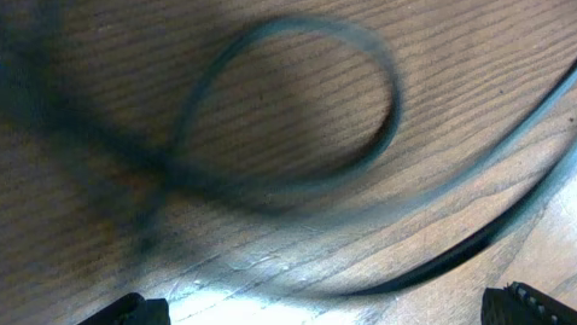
> The point at (127, 104) and the point at (442, 243): which one is nearer to the camera?
The point at (127, 104)
> The point at (79, 29) is how far from the camera? Report lengths in cm. Roughly is fine.
13 cm
> Tell me the distance between the camera and the point at (182, 247). Report lengths in cm. Roughly is fine.
13 cm
> Looking at this photo, would you say the point at (111, 251) is nearer to the camera than the point at (367, 214)? (yes/no)
Yes
